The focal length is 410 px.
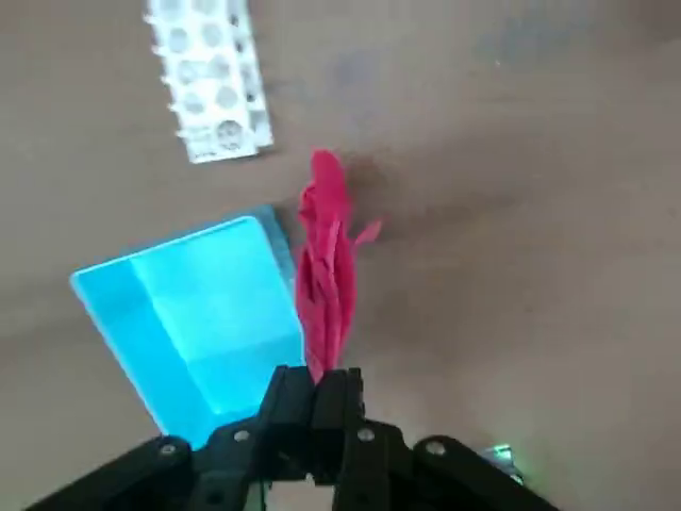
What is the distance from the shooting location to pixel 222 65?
18.75 inches

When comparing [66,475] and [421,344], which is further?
[66,475]

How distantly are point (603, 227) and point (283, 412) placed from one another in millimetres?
565

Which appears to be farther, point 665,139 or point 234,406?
point 234,406

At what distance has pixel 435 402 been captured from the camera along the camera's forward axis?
64.9 cm

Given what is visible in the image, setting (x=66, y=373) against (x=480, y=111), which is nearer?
(x=480, y=111)

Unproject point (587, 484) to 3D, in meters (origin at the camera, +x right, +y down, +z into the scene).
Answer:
(0.422, 0.389, 0.705)

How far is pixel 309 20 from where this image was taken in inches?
18.20

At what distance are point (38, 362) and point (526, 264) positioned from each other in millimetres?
749

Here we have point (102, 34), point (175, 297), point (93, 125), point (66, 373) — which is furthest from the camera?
point (66, 373)

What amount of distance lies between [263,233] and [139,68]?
0.820 ft

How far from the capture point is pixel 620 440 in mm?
668

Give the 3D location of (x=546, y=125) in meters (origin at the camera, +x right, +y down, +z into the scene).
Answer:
(0.246, -0.164, 0.497)

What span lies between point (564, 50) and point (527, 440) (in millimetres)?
577

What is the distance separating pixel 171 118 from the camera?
1.654ft

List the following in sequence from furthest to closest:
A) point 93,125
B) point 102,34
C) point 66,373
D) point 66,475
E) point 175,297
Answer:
point 66,475, point 66,373, point 175,297, point 93,125, point 102,34

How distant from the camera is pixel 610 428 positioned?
660 millimetres

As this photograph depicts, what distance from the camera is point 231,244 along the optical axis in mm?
559

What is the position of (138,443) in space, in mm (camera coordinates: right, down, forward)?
(-349, 313, 695)

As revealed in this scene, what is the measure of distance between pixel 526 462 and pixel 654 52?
0.623 m

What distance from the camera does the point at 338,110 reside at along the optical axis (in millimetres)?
497

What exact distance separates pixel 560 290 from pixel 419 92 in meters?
0.334

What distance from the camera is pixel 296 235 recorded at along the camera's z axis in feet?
1.822
